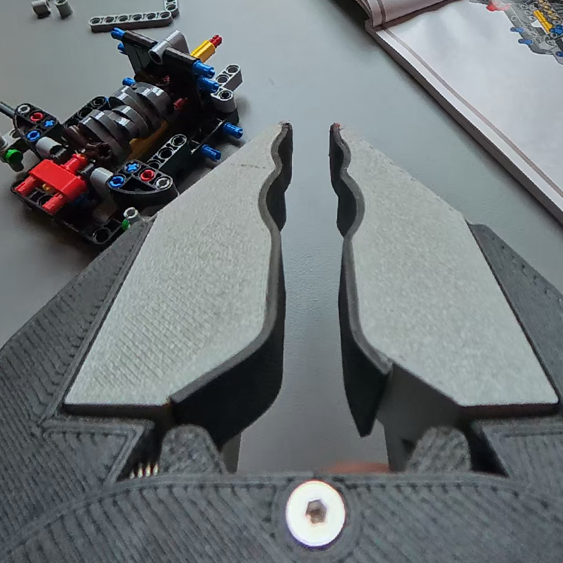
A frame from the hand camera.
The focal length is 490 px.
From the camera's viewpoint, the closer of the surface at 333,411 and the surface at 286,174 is the surface at 286,174.
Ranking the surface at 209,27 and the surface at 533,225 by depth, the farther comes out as the surface at 209,27.
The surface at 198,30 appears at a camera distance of 25.5 cm.
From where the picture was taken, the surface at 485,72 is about 21.5 cm away.
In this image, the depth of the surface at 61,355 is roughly 7.6 cm.
